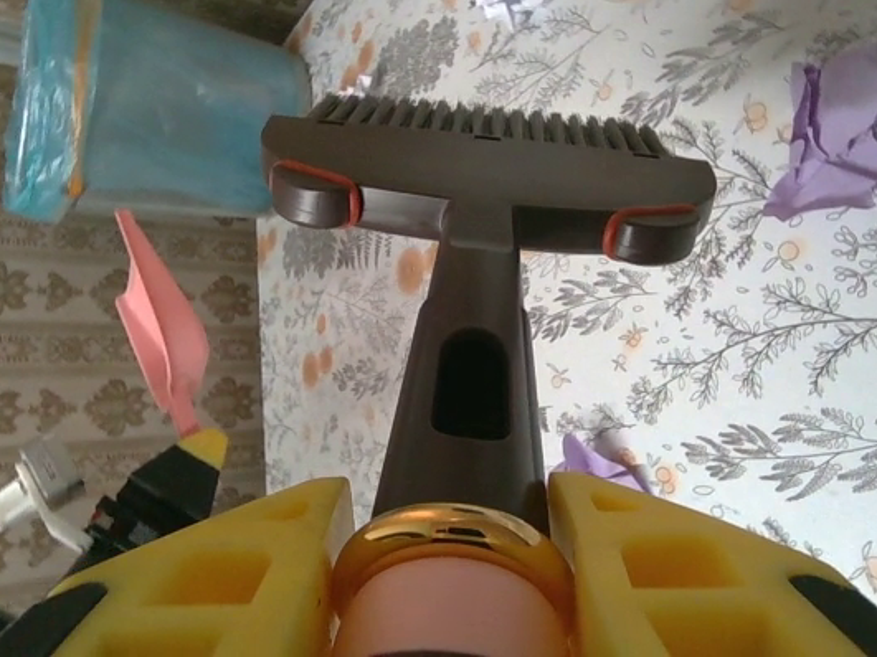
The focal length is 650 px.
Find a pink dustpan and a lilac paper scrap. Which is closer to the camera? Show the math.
Pink dustpan: at (164, 330), depth ≈ 45.3 cm
Lilac paper scrap: at (839, 99), depth ≈ 27.7 cm
Depths: 27.7 < 45.3
Closer to the camera: lilac paper scrap
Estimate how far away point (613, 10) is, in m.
0.386
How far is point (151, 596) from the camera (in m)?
0.063
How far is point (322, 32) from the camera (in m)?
0.736
